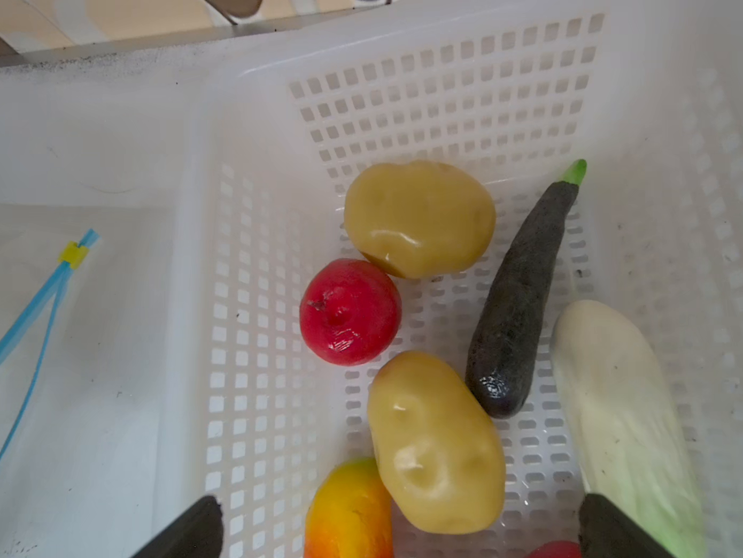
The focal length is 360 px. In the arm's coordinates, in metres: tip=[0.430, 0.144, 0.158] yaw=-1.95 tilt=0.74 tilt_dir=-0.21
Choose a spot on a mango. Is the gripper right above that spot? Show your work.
Mango: pixel (347, 550)
Where the gripper would land: (425, 470)
Error right in the picture ≈ -0.042 m
Error up in the picture ≈ -0.038 m
Picture right, in the arm's axes = (cos(yaw), sin(yaw)) = (cos(-1.95), sin(-1.95)) = (-0.370, -0.929)
Picture up, in the arm's axes = (-sin(yaw), cos(yaw)) = (0.929, -0.370)
Move = error right * picture right + error up * picture up = -0.042 * (-0.370, -0.929) + (-0.038) * (0.929, -0.370) = (-0.020, 0.053) m
Target = tip + move = (0.430, 0.144) + (-0.020, 0.053) = (0.410, 0.197) m
Distance to move = sqrt((-0.020)^2 + 0.053^2) = 0.057 m
Lined up (within 0.02 m)? 0.057 >= 0.02, so no
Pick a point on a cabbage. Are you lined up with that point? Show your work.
Cabbage: pixel (620, 423)
Where the gripper would land: (425, 470)
Error right in the picture ≈ 0.093 m
Error up in the picture ≈ 0.020 m
Picture right, in the arm's axes = (cos(yaw), sin(yaw)) = (cos(-1.95), sin(-1.95)) = (-0.370, -0.929)
Picture up, in the arm's axes = (-sin(yaw), cos(yaw)) = (0.929, -0.370)
Move = error right * picture right + error up * picture up = 0.093 * (-0.370, -0.929) + 0.020 * (0.929, -0.370) = (-0.016, -0.094) m
Target = tip + move = (0.430, 0.144) + (-0.016, -0.094) = (0.414, 0.050) m
Distance to move = sqrt((-0.016)^2 + (-0.094)^2) = 0.095 m
Lined up (within 0.02 m)? 0.095 >= 0.02, so no
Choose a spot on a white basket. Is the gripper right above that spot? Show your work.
White basket: pixel (442, 83)
Where the gripper would land: (425, 470)
Error right in the picture ≈ 0.016 m
Error up in the picture ≈ 0.188 m
Picture right, in the arm's axes = (cos(yaw), sin(yaw)) = (cos(-1.95), sin(-1.95)) = (-0.370, -0.929)
Picture up, in the arm's axes = (-sin(yaw), cos(yaw)) = (0.929, -0.370)
Move = error right * picture right + error up * picture up = 0.016 * (-0.370, -0.929) + 0.188 * (0.929, -0.370) = (0.169, -0.084) m
Target = tip + move = (0.430, 0.144) + (0.169, -0.084) = (0.599, 0.060) m
Distance to move = sqrt(0.169^2 + (-0.084)^2) = 0.189 m
Lined up (within 0.02 m)? 0.189 >= 0.02, so no
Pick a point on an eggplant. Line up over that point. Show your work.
Eggplant: pixel (520, 311)
Where the gripper would land: (425, 470)
Error right in the picture ≈ 0.054 m
Error up in the picture ≈ 0.076 m
Picture right, in the arm's axes = (cos(yaw), sin(yaw)) = (cos(-1.95), sin(-1.95)) = (-0.370, -0.929)
Picture up, in the arm's axes = (-sin(yaw), cos(yaw)) = (0.929, -0.370)
Move = error right * picture right + error up * picture up = 0.054 * (-0.370, -0.929) + 0.076 * (0.929, -0.370) = (0.051, -0.078) m
Target = tip + move = (0.430, 0.144) + (0.051, -0.078) = (0.481, 0.066) m
Distance to move = sqrt(0.051^2 + (-0.078)^2) = 0.093 m
Lined up already (within 0.02 m)? 0.093 >= 0.02, so no
